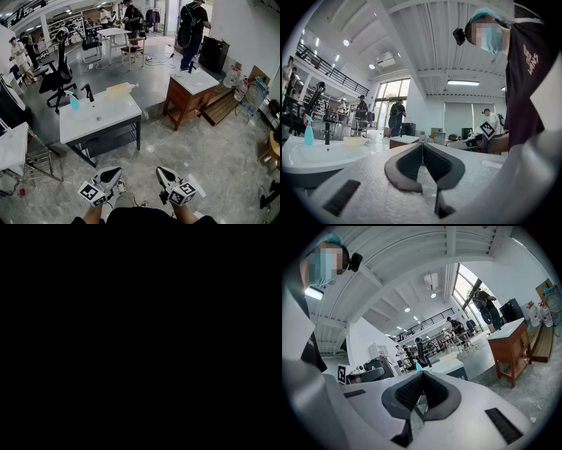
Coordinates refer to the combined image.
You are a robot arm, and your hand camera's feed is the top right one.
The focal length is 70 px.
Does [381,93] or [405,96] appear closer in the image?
[405,96]

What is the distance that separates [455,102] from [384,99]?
17.604 feet

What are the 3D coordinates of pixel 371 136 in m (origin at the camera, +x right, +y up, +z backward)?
(-2.361, -1.217, -2.510)

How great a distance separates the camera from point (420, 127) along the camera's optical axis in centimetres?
368.7

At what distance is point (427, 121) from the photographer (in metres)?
3.71

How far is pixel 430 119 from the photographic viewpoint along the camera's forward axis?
370.8 centimetres

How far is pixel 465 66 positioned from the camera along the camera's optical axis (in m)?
1.67

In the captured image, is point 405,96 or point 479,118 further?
point 405,96

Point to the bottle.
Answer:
[354, 141]

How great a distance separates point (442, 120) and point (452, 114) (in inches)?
28.00

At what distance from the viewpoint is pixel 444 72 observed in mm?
1973

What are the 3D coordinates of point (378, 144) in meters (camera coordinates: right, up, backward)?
(-1.473, -1.146, -1.840)

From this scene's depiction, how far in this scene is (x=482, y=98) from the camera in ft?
10.69

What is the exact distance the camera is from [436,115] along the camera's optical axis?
3.70 m

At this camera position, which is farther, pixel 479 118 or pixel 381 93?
pixel 381 93

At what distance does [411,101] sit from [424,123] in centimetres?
157.3

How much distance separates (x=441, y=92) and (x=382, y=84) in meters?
5.73

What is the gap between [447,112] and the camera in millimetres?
3667
